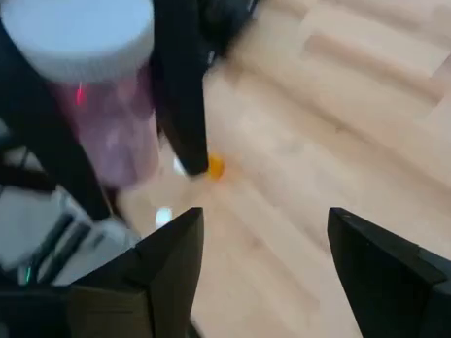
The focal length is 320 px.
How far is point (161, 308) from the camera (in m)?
0.066
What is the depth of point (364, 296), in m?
0.082
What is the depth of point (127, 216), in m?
0.554
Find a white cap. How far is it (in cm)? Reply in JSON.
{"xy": [79, 28], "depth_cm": 4.9}
